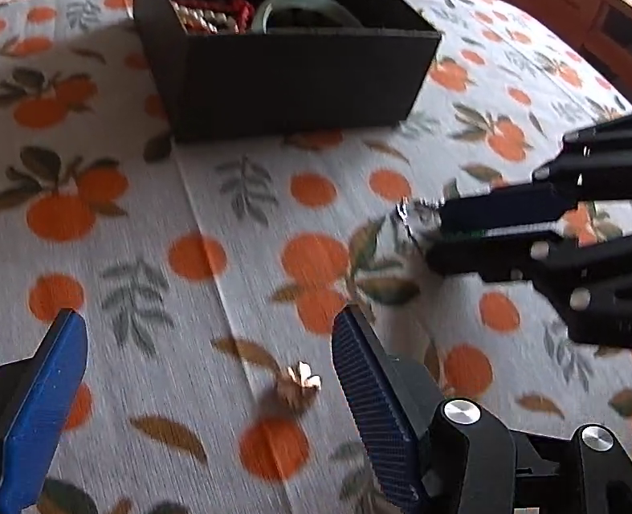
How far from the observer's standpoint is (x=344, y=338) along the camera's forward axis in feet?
0.377

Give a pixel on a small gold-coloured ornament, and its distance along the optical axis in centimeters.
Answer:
[297, 381], 15.4 centimeters

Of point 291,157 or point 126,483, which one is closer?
point 126,483

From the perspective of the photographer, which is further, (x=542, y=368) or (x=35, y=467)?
(x=542, y=368)

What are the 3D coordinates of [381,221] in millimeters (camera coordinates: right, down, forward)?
(28, -15, 211)

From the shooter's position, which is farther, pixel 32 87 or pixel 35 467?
pixel 32 87

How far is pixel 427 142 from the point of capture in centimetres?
25.5

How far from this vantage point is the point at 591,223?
0.255m

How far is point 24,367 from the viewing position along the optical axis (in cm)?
8.3

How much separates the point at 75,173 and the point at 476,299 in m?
0.173

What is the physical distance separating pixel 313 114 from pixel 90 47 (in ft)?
0.433

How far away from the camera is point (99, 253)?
0.164m

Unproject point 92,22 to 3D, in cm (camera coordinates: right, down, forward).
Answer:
(-13.1, -14.0, 25.0)

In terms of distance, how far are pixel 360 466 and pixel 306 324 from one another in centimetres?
5.3

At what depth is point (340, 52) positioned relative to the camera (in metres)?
0.198

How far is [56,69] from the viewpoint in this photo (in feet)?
0.711

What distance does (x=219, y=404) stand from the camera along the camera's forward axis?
14.6cm
